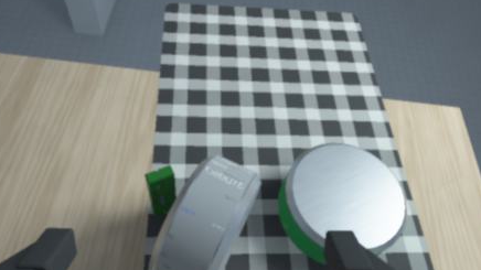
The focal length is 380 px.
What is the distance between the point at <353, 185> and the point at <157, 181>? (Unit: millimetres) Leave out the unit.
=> 134
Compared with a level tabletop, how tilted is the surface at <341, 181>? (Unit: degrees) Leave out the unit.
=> 0
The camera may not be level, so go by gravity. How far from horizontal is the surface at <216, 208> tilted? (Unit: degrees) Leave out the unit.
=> 4
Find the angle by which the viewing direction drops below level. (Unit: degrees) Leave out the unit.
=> 56
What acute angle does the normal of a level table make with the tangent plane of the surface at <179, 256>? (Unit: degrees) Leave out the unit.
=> 46
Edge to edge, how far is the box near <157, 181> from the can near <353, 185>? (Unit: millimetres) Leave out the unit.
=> 74
